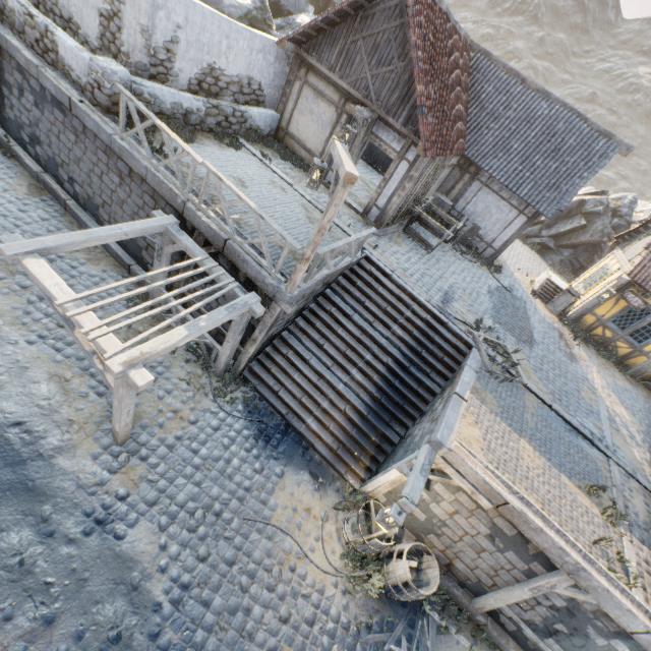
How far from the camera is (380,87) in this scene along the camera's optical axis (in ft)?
32.4

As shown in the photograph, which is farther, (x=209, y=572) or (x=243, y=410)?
(x=243, y=410)

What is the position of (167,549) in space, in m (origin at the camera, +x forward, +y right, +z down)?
(6.25, -3.04, 4.31)

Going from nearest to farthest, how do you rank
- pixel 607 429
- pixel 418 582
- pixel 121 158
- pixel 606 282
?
pixel 418 582, pixel 121 158, pixel 607 429, pixel 606 282

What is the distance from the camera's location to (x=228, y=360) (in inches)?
338

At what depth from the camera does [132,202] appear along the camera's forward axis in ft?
29.8

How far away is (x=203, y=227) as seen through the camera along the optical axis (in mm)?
7906

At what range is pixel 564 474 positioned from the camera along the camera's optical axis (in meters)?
7.88

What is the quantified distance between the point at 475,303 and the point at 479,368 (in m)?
3.50

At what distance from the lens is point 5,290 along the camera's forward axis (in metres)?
7.95

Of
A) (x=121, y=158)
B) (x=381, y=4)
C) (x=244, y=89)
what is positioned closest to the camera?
(x=121, y=158)

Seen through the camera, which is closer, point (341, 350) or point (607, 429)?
point (341, 350)

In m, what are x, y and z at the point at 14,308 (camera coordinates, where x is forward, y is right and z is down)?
(7.78, -7.42, -0.40)

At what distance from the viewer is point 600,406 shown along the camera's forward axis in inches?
436

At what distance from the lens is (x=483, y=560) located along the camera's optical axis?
745 centimetres

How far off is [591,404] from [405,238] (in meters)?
8.57

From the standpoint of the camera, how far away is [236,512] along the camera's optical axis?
717 centimetres

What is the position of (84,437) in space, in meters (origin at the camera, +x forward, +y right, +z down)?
(6.79, -5.01, 2.34)

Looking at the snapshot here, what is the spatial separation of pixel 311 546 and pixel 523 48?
89.7m

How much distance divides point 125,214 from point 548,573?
1362cm

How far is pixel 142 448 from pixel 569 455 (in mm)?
10472

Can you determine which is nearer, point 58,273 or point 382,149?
point 58,273

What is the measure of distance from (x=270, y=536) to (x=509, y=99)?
17.6 meters
